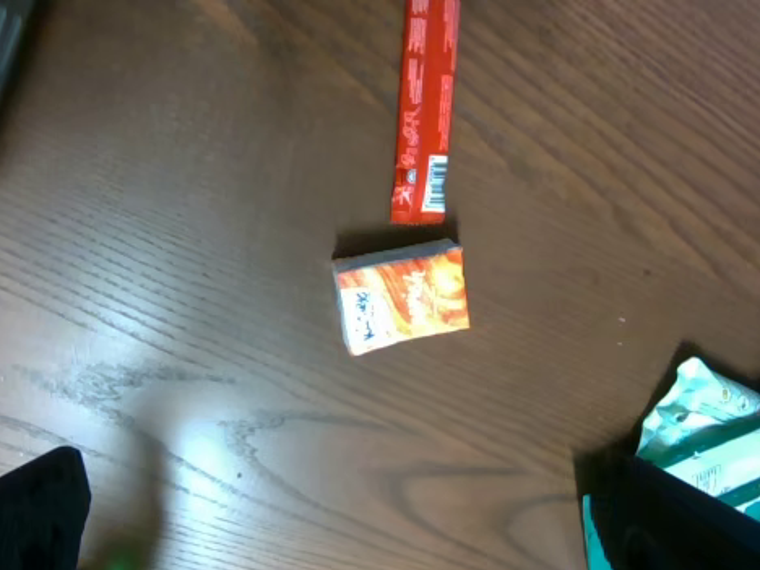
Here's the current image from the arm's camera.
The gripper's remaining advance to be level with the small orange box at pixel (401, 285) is 20 centimetres.
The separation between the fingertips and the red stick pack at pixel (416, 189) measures 23 centimetres.
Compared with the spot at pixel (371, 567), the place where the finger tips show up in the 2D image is higher.
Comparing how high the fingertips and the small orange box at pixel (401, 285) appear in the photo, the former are lower.
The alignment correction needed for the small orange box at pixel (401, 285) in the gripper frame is 4 centimetres to the right and 5 centimetres down.
